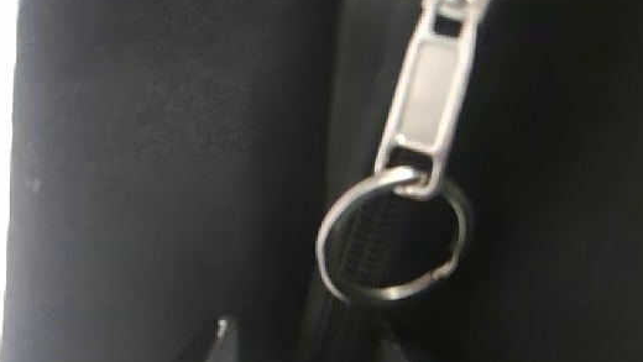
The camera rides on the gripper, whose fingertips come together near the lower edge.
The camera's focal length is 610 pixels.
Prompt: From the camera, how far is the zipper at (x=440, y=87)? Roughly is fine.
Response: 0.08m

Prompt: What side-to-side motion aligns the claw with the zipper at (x=440, y=87)? Roughly is fine.
Response: Right by 0.02m

Prompt: How far is the zipper at (x=440, y=87) from the tool's pointing line, up or down, in the wrist camera image? Roughly is fine.
Response: Up by 0.06m

